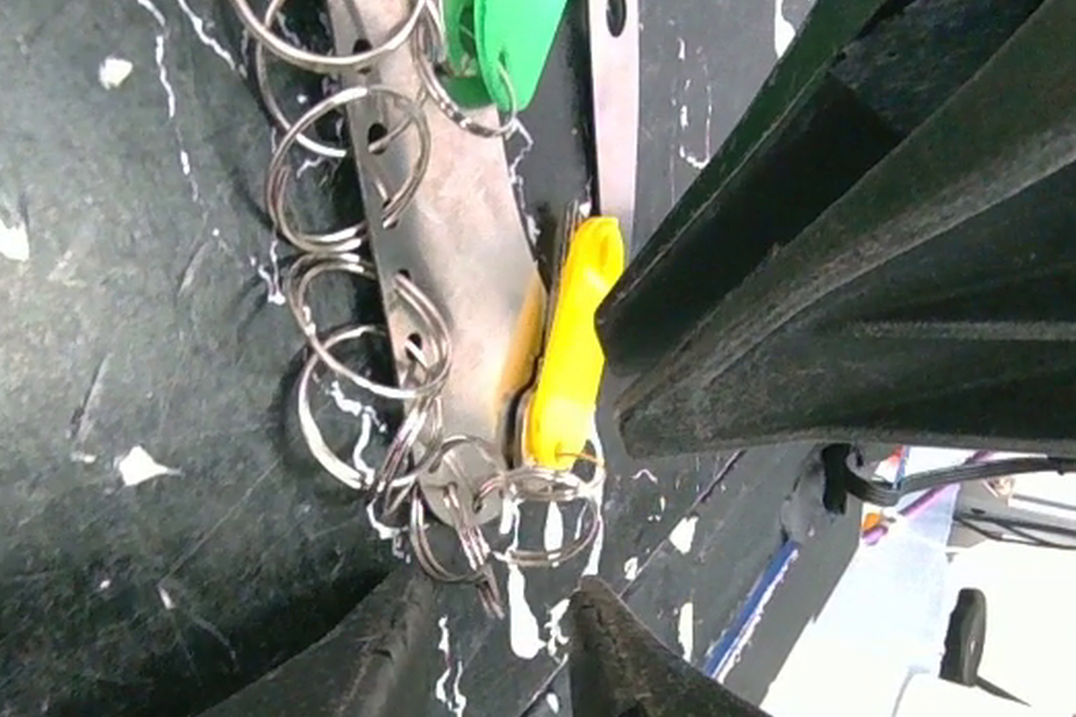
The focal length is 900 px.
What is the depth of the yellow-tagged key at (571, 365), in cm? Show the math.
Physical span ≈ 4.8 cm
Endpoints: (549, 466), (604, 216)
Apparent span = √((604 − 549)² + (466 − 216)²) = 256 px
Depth = focal length × physical span / apparent span = 900 × 4.8 / 256 = 16.9 cm
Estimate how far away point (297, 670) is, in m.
0.10
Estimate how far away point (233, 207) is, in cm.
10.8
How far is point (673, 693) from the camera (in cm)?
9.1
